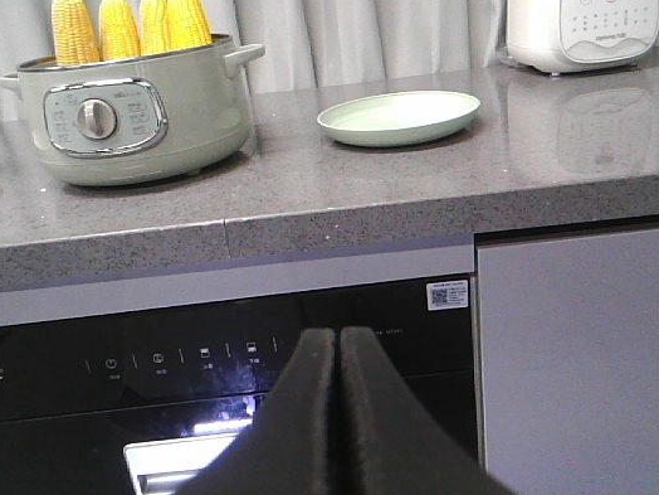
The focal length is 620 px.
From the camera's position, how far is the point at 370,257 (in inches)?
23.26

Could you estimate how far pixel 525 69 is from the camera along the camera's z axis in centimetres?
105.7

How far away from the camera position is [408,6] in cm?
110.4

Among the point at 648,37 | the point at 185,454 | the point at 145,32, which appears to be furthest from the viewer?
the point at 648,37

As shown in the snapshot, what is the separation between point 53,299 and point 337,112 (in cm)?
41.1

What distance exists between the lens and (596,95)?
82.5 centimetres

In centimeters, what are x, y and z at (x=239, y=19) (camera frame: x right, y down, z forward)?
(-16.2, -40.9, 110.9)

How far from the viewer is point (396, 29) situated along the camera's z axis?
112.0 centimetres

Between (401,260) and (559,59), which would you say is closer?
(401,260)

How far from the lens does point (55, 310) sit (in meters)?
0.615

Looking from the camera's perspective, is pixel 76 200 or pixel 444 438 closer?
pixel 444 438

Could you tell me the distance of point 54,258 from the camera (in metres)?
0.578

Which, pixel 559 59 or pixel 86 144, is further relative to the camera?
pixel 559 59

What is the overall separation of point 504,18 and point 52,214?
2.725ft

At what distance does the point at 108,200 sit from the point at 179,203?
3.46 inches

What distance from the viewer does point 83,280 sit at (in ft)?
1.958

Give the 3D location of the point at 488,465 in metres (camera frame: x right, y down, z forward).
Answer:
(0.174, 0.238, 0.697)

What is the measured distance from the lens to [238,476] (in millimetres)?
71

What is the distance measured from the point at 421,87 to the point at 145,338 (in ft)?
2.089

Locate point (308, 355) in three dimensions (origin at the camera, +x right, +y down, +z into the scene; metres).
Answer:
(-0.003, 0.018, 0.103)

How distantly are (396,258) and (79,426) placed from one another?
0.381 metres

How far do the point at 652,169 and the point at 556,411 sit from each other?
0.882 feet

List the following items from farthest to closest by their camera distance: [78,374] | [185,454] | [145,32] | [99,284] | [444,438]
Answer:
[145,32] → [185,454] → [78,374] → [99,284] → [444,438]
